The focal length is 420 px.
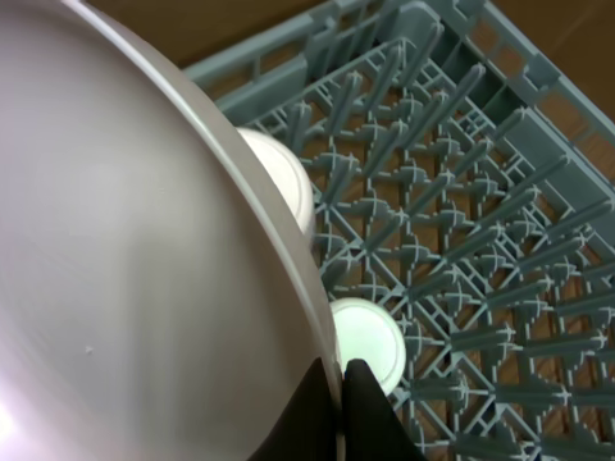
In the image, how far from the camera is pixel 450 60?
412mm

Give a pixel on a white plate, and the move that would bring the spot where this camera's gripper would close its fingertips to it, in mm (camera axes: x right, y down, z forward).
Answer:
(100, 256), offset (-74, -26, 46)

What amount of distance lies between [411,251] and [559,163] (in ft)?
0.560

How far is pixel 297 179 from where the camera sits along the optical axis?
0.279m

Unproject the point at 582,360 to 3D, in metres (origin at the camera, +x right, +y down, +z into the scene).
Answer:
(0.241, 0.114, 0.345)

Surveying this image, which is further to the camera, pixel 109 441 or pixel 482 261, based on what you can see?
pixel 482 261

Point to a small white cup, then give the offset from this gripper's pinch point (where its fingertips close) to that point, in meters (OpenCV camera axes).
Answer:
(368,339), offset (0.027, 0.025, 0.130)

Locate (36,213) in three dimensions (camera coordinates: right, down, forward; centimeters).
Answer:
(-8.7, -0.6, 14.0)

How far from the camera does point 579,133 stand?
1.198ft

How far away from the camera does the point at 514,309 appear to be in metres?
0.359

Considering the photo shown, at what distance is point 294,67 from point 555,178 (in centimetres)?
27.9

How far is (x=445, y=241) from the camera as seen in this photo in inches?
14.44

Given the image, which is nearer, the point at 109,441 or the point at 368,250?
the point at 109,441

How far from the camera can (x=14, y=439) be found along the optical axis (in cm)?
16.3

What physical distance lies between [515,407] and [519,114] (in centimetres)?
26.2

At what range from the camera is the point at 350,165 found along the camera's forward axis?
0.353 metres

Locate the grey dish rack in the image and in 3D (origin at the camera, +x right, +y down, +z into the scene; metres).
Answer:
[510, 256], at (0.189, 0.024, 0.372)

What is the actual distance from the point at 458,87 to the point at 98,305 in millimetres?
359

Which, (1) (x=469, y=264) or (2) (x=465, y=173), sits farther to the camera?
(2) (x=465, y=173)

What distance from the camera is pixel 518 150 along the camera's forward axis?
15.96 inches
